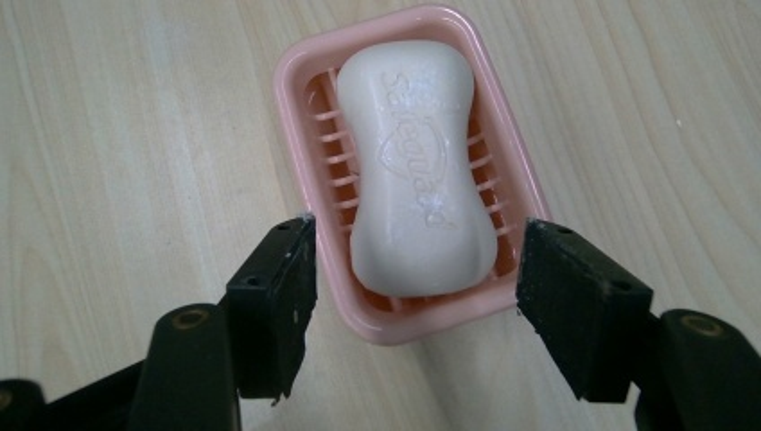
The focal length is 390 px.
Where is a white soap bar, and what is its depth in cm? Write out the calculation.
Pixel: (417, 169)
Edges: (405, 42), (428, 294)
Span in pixels = sqrt((428 - 405)**2 + (294 - 42)**2) = 253 px
Physical span ~ 8.9 cm
Depth = focal length * physical span / span in pixels = 390 * 8.9 / 253 = 13.7 cm
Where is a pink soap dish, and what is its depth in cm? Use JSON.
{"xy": [300, 115], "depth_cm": 15.0}
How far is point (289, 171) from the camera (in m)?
0.179
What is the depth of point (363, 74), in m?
0.138
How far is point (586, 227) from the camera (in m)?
0.174
